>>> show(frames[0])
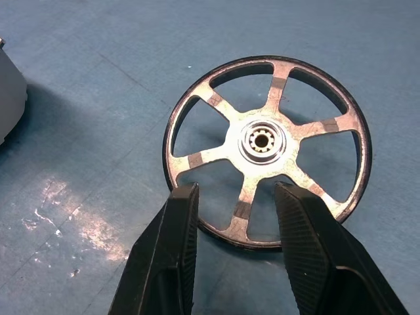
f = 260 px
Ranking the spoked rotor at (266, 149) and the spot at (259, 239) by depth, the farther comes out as the spot at (259, 239).
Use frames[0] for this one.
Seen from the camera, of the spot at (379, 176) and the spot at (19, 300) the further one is the spot at (379, 176).
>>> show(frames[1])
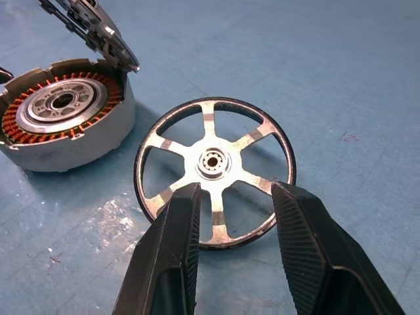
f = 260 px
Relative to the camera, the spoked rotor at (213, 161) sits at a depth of 135 millimeters.
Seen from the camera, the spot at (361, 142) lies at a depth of 195 millimeters.
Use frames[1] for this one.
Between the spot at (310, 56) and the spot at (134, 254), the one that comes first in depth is the spot at (134, 254).
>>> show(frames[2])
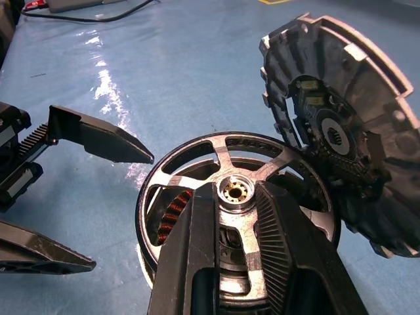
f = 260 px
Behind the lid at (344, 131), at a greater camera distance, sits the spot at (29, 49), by 302 millimeters.
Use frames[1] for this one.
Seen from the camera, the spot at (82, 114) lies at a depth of 173 millimeters.
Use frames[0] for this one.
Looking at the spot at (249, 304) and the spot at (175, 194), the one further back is the spot at (249, 304).
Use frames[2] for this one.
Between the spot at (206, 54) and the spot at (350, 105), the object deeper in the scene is the spot at (206, 54).
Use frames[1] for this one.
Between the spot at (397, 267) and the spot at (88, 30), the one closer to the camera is the spot at (397, 267).
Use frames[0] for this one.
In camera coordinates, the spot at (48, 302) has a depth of 117 millimeters.
